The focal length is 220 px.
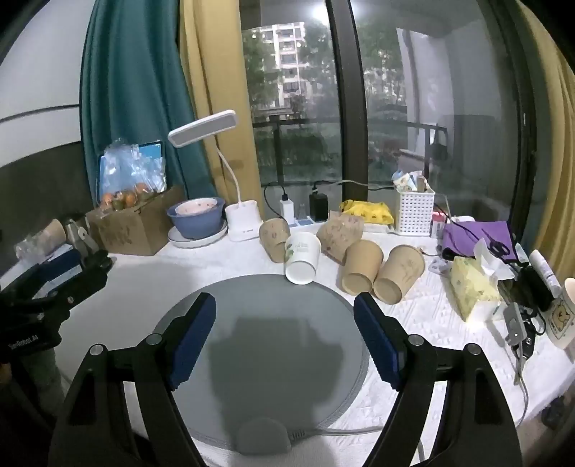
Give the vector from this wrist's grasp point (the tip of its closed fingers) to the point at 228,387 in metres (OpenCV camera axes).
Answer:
(-0.067, 0.141, 0.078)

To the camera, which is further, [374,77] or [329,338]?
[374,77]

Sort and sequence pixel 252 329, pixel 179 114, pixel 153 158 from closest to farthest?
1. pixel 252 329
2. pixel 179 114
3. pixel 153 158

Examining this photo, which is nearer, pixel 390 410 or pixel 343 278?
pixel 390 410

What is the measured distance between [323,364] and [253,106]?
0.690 meters

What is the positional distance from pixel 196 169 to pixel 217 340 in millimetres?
488

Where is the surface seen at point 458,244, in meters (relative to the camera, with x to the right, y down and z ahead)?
(0.384, 0.022, 0.380)

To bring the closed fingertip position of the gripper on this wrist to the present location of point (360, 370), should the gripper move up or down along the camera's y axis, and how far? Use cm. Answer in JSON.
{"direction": "down", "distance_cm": 12.3}

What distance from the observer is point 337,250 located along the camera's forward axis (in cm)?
41.8

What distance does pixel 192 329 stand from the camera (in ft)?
0.264

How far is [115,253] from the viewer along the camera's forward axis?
0.525 m

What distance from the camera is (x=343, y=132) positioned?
601 mm

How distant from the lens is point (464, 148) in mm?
571

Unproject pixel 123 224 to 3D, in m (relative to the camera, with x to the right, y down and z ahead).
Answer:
(-0.419, -0.028, 0.468)

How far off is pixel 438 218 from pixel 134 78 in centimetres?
97.7

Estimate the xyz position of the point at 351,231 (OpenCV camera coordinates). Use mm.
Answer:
(142, -8, 458)

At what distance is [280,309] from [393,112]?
0.640 meters

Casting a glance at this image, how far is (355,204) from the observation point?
0.541 m

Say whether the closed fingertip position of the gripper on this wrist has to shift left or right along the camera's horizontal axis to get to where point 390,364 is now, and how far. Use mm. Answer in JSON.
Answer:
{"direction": "right", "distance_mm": 38}

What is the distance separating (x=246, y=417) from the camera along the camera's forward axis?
173 millimetres

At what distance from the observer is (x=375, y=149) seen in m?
0.611

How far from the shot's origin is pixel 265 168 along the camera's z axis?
27.53 inches

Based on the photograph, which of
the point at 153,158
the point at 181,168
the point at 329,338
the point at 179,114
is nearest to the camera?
the point at 329,338

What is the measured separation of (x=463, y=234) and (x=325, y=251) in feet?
1.119

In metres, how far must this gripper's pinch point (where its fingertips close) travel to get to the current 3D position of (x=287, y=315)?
0.205

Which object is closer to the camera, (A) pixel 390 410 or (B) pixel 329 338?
(A) pixel 390 410

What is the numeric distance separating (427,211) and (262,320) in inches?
17.69
